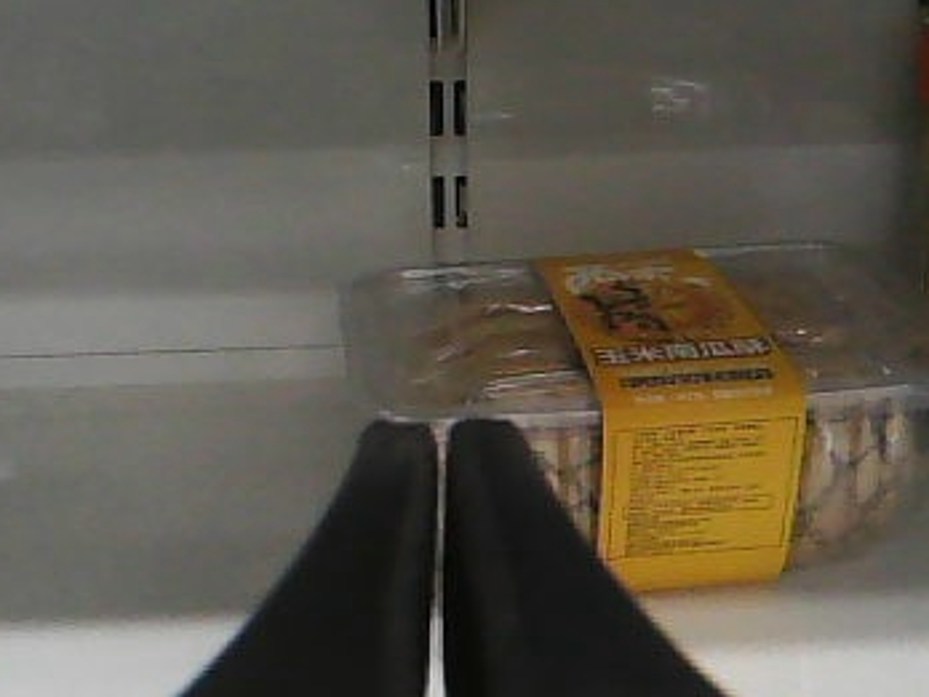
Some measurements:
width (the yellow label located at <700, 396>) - 7.1 centimeters
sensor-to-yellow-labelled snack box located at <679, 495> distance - 47.0 centimeters
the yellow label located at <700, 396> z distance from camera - 45.8 centimeters
